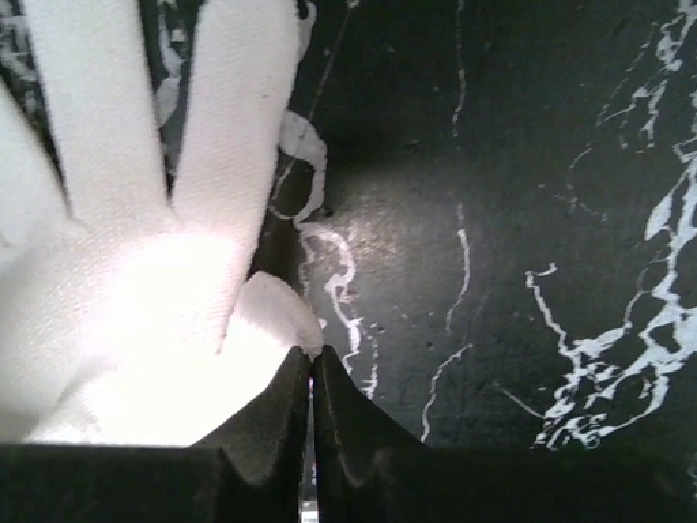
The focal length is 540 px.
The spot at pixel (61, 320) is at a depth of 0.17 meters.
Between the spot at pixel (26, 105) and the spot at pixel (115, 433), the nearer to the camera turns out to be the spot at pixel (26, 105).
From the viewpoint of this photo, the spot at pixel (466, 200) is 0.18 meters away.
The depth of the spot at pixel (203, 313) is 0.17 meters.
Comparing the spot at pixel (503, 192) and the spot at pixel (59, 90), the more distant object is the spot at pixel (503, 192).
Measured in 3D, the distance from the spot at pixel (503, 192) to the spot at pixel (59, 90) is 0.14 meters.
